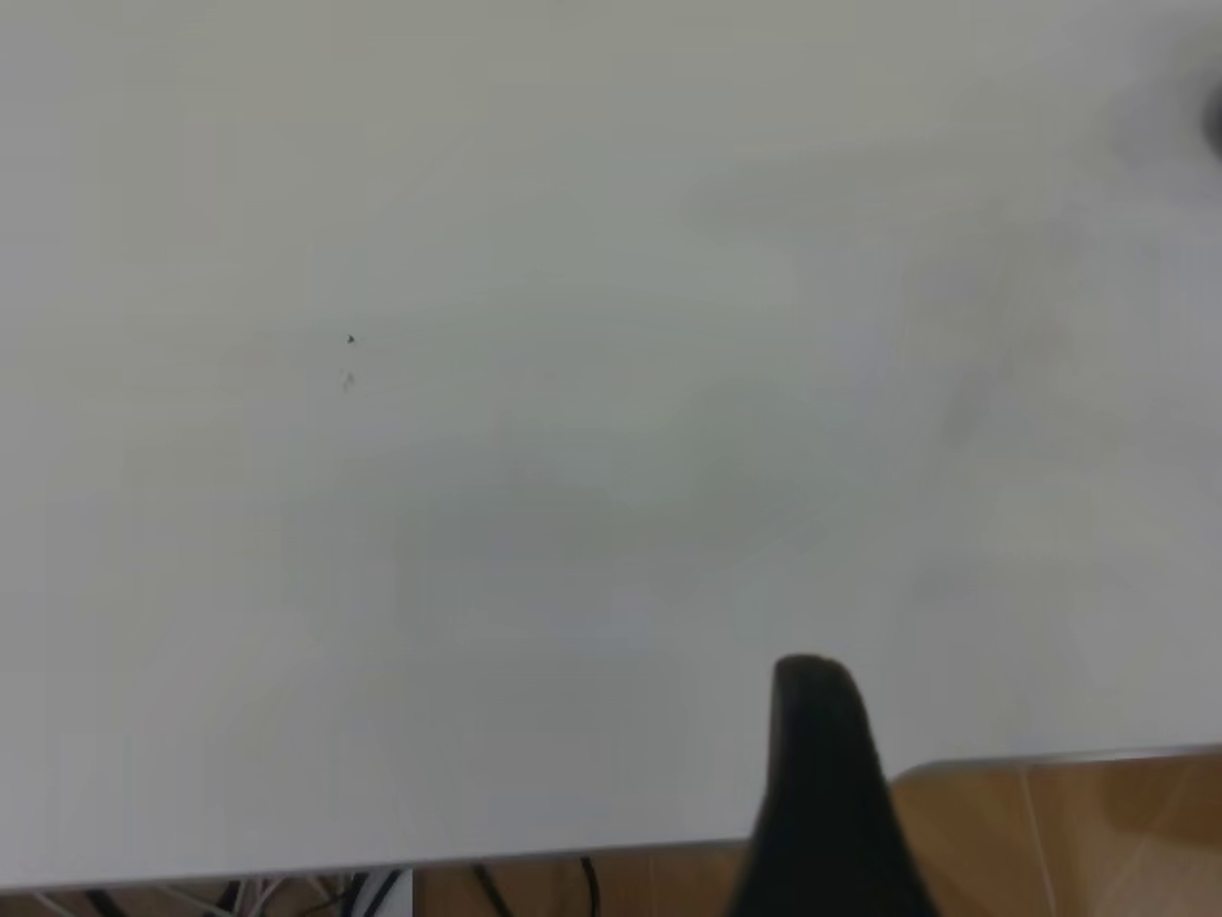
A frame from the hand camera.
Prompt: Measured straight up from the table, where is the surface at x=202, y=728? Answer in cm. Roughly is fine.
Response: about 0cm

